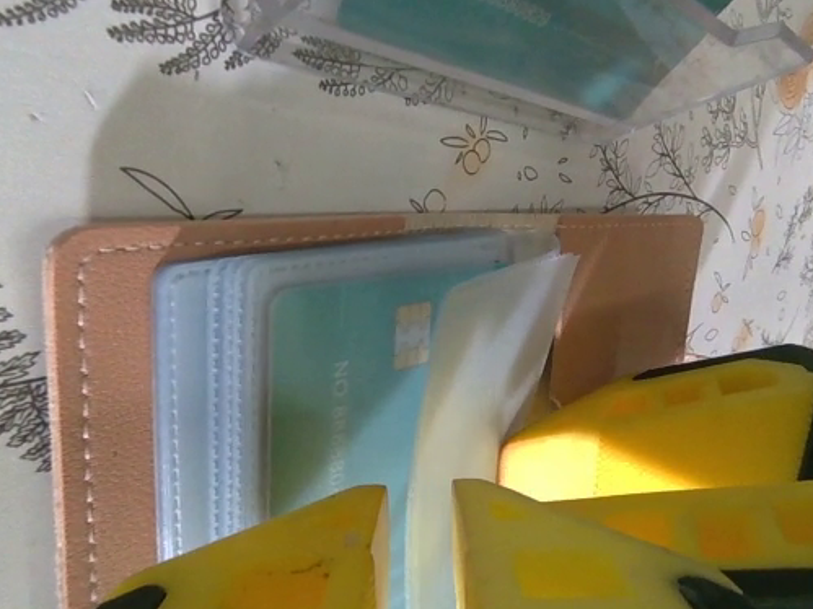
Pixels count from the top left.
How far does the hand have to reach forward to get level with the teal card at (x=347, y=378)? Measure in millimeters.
12 millimeters
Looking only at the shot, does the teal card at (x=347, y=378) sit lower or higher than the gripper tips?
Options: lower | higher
higher
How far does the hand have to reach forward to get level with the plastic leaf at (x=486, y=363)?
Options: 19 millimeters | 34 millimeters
34 millimeters
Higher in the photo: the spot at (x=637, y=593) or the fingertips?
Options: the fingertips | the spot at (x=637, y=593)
the fingertips
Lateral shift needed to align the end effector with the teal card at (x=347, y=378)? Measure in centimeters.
left 1.1 centimeters
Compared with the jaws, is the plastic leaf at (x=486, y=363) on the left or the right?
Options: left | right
right
